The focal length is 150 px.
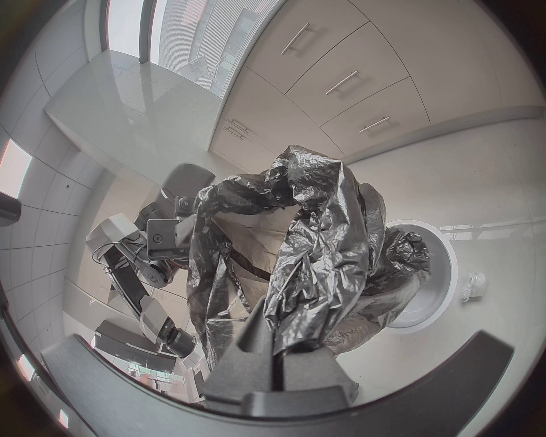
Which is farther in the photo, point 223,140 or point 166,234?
point 223,140

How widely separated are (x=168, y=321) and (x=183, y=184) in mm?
561

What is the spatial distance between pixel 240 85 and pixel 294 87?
0.846 feet

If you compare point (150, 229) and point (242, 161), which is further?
point (242, 161)

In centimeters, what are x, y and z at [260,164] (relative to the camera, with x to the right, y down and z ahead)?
(-9.8, -41.9, 109.8)

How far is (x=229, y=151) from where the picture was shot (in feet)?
3.483

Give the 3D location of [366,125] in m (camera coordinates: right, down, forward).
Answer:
(0.411, -0.408, 0.514)

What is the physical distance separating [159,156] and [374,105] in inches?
53.46

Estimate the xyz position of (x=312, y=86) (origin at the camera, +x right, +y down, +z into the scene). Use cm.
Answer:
(15.6, -52.3, 45.2)

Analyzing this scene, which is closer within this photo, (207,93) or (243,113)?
(243,113)

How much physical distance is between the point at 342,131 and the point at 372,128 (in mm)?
142

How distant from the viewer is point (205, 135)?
1096 millimetres

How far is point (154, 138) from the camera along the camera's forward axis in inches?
34.33

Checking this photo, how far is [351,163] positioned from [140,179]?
1488 millimetres

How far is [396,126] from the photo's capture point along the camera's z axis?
0.440 metres

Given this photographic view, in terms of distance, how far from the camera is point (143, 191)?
2.848 feet

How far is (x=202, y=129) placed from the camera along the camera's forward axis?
1082 millimetres

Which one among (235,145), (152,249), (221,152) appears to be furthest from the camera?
(221,152)

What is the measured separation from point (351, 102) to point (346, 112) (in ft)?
0.171

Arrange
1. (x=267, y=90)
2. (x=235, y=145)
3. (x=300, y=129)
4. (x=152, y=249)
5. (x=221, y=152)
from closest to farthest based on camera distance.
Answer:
(x=152, y=249) → (x=267, y=90) → (x=300, y=129) → (x=235, y=145) → (x=221, y=152)

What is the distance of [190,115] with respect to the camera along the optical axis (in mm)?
1019

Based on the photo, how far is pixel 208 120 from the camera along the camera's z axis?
1.105 metres

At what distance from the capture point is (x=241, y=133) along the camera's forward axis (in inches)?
33.34
